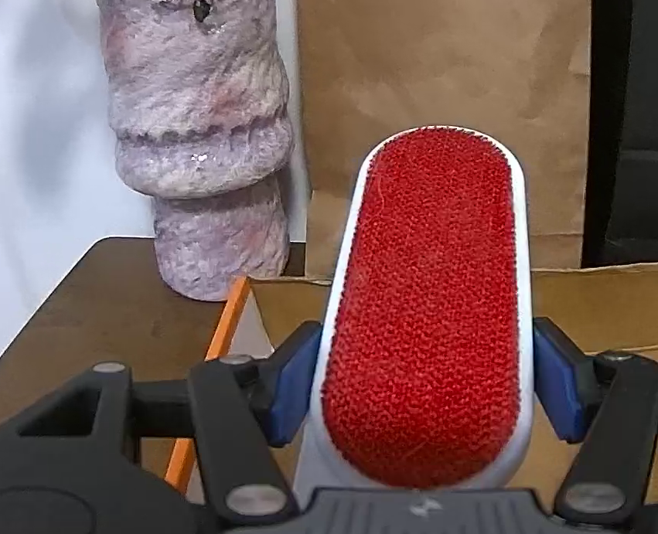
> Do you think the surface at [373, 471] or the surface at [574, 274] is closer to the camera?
The surface at [373, 471]
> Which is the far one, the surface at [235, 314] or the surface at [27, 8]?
The surface at [27, 8]
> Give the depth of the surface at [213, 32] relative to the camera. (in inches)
12.7 inches
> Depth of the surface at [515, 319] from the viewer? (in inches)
5.3 inches
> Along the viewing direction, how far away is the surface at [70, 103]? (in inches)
19.5 inches
